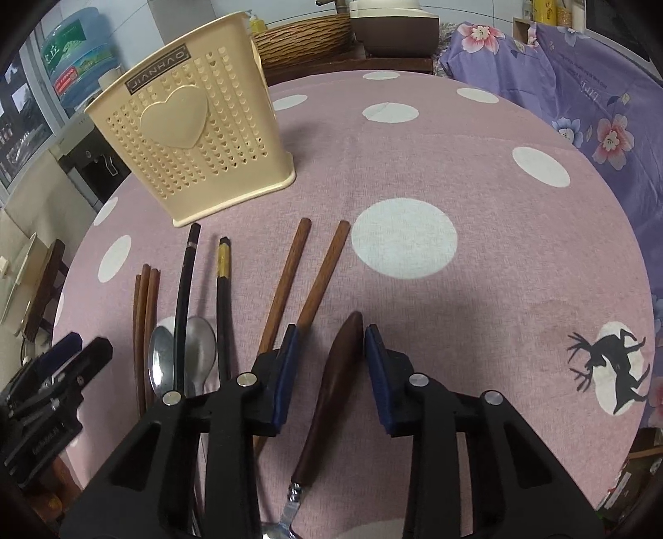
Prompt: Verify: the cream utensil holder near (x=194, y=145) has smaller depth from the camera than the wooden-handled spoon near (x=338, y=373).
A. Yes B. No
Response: B. No

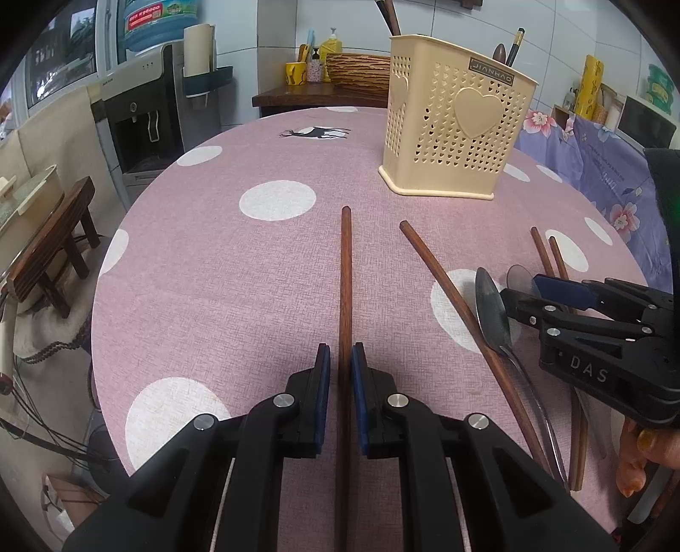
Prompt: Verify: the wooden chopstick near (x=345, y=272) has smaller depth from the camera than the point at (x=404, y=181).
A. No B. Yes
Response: B. Yes

